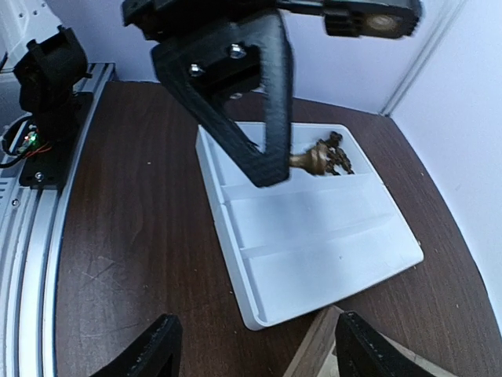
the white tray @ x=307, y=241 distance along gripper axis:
21.5cm
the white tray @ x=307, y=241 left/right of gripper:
Right
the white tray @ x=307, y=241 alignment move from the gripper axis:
Right by 6.6cm / down by 11.2cm
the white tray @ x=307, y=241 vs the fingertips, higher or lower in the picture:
Higher
